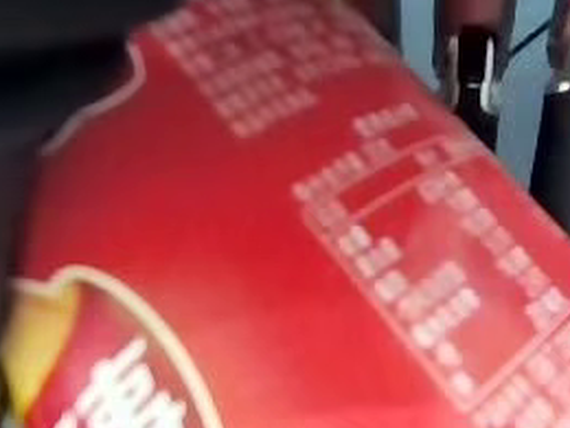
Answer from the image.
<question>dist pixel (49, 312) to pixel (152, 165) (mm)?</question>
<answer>19</answer>
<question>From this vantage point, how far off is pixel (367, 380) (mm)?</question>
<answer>68</answer>
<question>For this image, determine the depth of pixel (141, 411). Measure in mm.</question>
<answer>74</answer>
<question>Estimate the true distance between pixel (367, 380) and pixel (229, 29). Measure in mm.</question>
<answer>46</answer>
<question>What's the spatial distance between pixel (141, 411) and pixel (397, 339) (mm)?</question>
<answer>27</answer>
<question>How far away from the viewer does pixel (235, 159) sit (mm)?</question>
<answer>78</answer>
